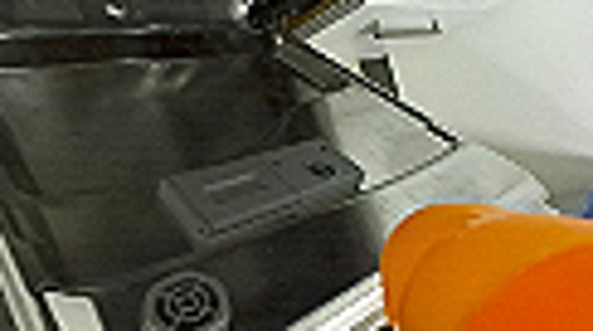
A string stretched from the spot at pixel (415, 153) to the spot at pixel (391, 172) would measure 0.07m.
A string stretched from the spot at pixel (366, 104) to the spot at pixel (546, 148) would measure 0.64m.
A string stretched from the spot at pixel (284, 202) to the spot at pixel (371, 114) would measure 0.30m.
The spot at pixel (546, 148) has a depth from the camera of 1.06m.
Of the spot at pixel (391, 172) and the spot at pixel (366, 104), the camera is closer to the spot at pixel (391, 172).
